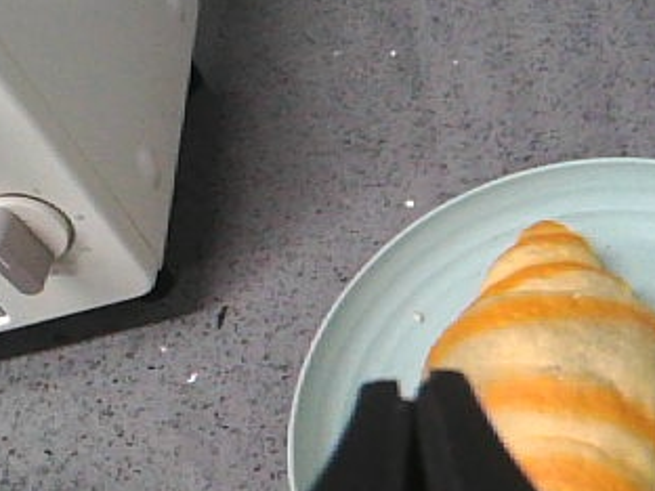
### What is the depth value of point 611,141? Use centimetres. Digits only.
43.3

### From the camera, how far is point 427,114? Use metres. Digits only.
0.488

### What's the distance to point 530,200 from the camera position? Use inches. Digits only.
15.8

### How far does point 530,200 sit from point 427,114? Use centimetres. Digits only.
10.4

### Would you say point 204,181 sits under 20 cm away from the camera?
no

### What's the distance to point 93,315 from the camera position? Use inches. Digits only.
18.6

